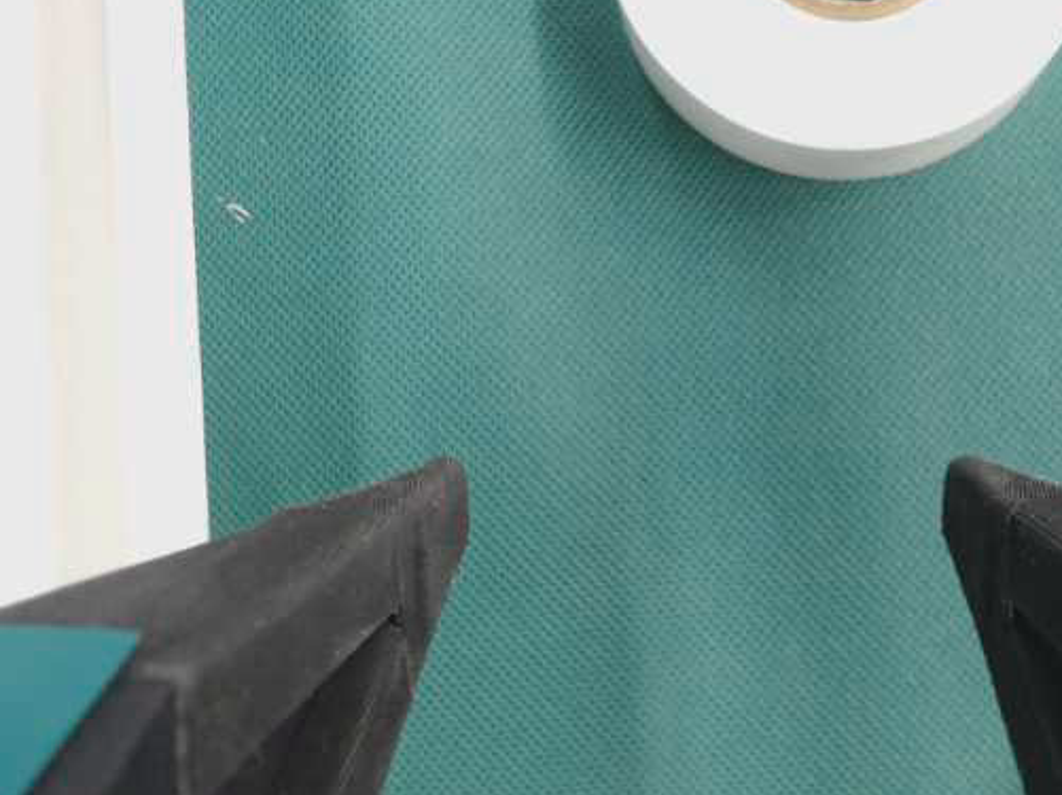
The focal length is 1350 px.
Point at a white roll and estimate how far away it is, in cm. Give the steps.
Location: (812, 85)
Edges: (639, 59), (1052, 59)
Apparent size = 1052 − 639 = 413 px
Actual size ≈ 6.1 cm
Distance = focal length × actual size ÷ apparent size = 1350 × 6.1 ÷ 413 = 19.9 cm
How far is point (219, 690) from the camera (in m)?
0.099
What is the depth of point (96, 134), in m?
0.222
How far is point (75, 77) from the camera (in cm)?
22.2
